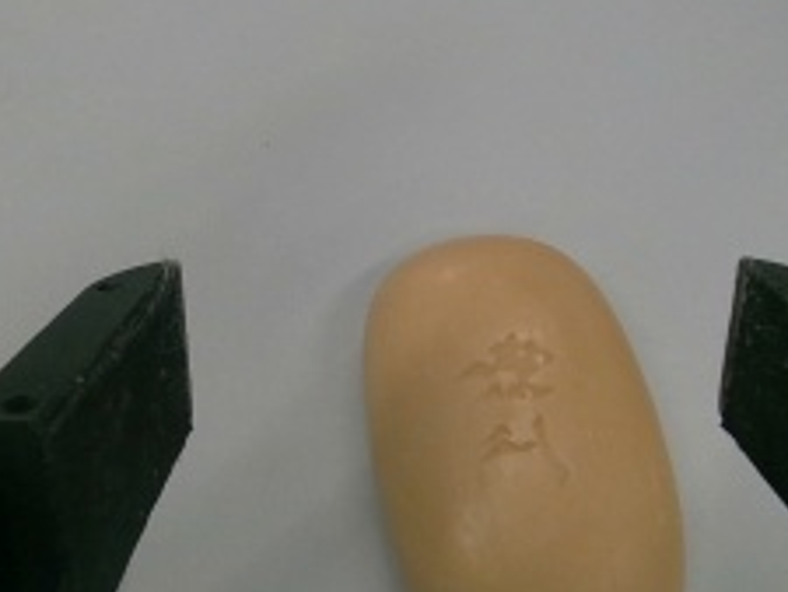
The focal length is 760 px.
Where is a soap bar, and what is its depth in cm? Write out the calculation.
Pixel: (516, 432)
Opposite edges: (383, 493), (660, 430)
Size in pixels = √((660 - 383)² + (493 - 430)²) = 284 px
True size ≈ 5.5 cm
Depth = focal length · true size / size in pixels = 760 · 5.5 / 284 = 14.7 cm
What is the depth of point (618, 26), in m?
0.235
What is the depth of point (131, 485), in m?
0.079
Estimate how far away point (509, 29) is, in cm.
23.4
